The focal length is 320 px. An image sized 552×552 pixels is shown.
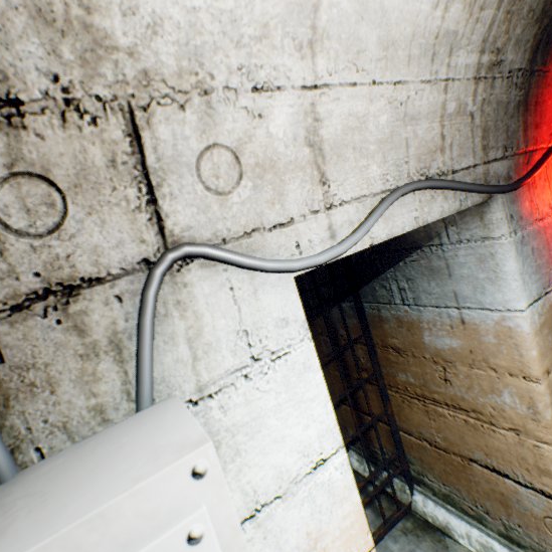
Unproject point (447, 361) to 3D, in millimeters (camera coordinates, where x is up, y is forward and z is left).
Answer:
(-481, 1901, -968)

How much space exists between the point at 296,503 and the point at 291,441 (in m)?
0.16

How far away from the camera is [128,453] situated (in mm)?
507

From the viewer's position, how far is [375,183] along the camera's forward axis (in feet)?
3.38

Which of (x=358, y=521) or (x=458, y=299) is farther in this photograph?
(x=458, y=299)

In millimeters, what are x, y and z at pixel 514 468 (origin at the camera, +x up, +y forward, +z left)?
(-998, 1786, -1235)

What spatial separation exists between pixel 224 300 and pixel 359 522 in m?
0.78

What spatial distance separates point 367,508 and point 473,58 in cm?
296

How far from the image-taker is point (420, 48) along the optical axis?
1.00m

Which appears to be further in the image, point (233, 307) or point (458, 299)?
point (458, 299)

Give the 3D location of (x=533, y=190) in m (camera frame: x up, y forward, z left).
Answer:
(0.41, 1.59, -1.22)

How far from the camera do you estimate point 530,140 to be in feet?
5.05

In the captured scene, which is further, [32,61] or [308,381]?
[308,381]

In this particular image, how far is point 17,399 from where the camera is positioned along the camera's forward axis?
58 cm

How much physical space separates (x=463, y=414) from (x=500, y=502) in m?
0.51

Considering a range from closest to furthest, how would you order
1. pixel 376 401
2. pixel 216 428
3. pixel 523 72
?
1. pixel 216 428
2. pixel 523 72
3. pixel 376 401

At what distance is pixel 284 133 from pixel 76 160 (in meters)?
0.49

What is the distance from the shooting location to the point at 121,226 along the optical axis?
65 centimetres

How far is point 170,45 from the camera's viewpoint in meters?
0.61

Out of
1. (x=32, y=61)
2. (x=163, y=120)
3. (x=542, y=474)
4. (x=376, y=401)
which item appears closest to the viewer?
(x=32, y=61)

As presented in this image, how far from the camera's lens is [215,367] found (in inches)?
30.5

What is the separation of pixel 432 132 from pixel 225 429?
3.82ft

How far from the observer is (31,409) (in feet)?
1.95
